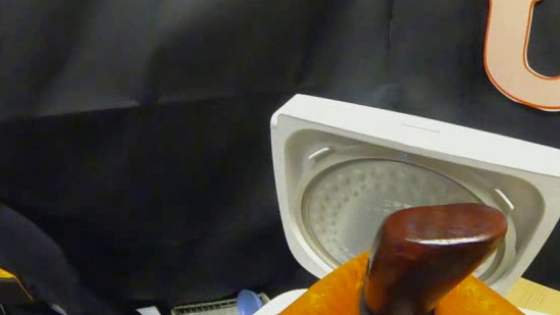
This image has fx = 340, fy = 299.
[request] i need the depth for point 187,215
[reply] 94.4 cm
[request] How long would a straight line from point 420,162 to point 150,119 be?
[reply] 72.7 cm
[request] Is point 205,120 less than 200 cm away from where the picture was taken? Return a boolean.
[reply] true
